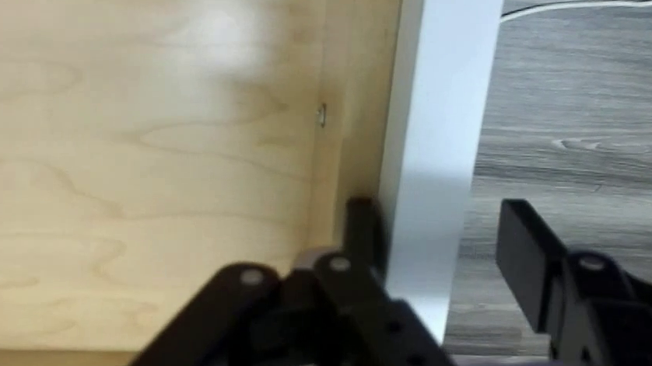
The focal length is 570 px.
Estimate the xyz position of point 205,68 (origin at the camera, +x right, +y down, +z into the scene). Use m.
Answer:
(-0.048, -0.046, 0.230)

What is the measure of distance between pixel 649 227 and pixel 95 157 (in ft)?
3.844

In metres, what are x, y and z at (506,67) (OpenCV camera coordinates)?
(0.313, -0.202, 0.987)

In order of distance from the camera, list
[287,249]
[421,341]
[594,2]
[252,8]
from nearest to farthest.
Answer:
1. [421,341]
2. [252,8]
3. [287,249]
4. [594,2]

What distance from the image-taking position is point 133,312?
26.1cm

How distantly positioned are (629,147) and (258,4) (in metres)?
1.033

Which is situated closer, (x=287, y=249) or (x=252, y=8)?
(x=252, y=8)

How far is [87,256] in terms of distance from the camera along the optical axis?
24.9 cm

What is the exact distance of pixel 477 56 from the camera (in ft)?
0.451

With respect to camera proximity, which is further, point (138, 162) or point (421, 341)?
point (138, 162)

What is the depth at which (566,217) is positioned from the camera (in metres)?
1.113

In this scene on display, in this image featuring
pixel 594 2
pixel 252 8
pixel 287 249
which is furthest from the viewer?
pixel 594 2

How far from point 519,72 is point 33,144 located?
905 mm

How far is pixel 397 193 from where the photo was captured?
0.147m

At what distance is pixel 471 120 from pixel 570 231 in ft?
3.554

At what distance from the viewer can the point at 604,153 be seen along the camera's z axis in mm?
1066

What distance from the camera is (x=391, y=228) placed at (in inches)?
5.96

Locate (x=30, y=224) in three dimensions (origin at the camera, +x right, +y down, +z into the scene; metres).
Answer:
(-0.124, 0.017, 0.242)

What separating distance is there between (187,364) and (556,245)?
0.090 metres

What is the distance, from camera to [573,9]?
96.3 cm

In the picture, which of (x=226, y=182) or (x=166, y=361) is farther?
(x=226, y=182)

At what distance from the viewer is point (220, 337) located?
0.100 m

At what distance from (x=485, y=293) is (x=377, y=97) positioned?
1.079 m
